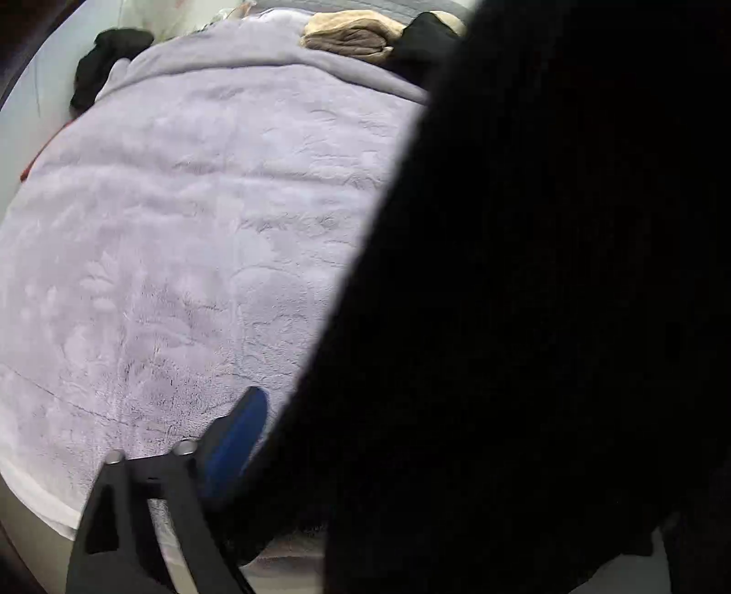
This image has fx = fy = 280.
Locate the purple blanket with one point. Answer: [183, 251]
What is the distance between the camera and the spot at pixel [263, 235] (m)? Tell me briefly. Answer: The distance between the lens and the spot at pixel [263, 235] is 0.180m.
